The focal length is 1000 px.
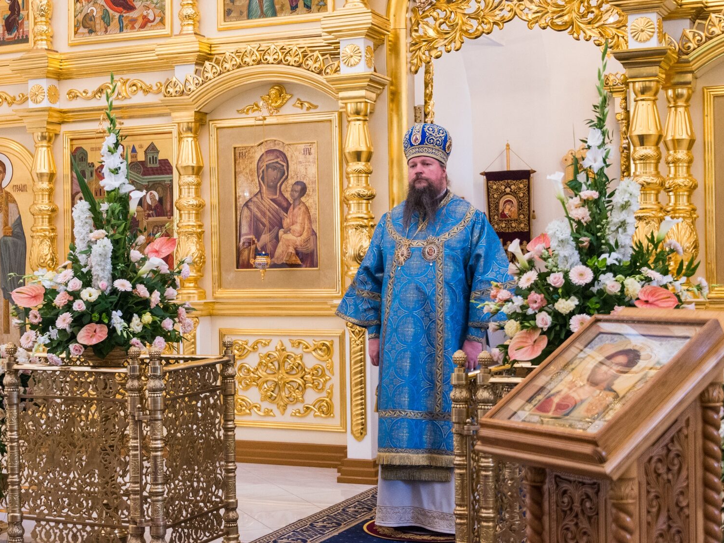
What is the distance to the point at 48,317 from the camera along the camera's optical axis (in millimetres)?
4780

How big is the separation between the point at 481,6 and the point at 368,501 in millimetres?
3434

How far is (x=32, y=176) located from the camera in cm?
813

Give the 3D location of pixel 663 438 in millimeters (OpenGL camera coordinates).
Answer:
(722, -400, -2391)

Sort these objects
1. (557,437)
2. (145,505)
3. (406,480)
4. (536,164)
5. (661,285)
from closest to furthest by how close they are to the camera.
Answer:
1. (557,437)
2. (661,285)
3. (145,505)
4. (406,480)
5. (536,164)

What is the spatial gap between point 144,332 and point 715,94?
381 centimetres

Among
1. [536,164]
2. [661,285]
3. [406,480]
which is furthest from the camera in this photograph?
[536,164]

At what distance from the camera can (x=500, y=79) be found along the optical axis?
38.7 ft

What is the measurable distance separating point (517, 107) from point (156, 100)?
5.35 m

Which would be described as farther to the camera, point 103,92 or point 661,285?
point 103,92

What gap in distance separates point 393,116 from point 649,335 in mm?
4606

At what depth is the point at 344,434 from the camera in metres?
7.10

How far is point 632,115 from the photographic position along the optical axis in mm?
6190

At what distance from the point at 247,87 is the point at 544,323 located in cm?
436

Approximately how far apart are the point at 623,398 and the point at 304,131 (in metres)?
5.31

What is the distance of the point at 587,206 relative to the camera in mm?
3648

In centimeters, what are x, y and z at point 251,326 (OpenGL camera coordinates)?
(-82, -41, -741)

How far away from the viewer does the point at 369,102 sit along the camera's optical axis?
6.81 metres

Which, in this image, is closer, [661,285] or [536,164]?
[661,285]

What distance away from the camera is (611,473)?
2088 millimetres

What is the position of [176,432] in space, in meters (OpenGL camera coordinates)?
(-0.84, -0.73, -4.52)

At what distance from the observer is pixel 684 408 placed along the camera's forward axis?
2.31 metres

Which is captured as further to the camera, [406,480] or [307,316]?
[307,316]
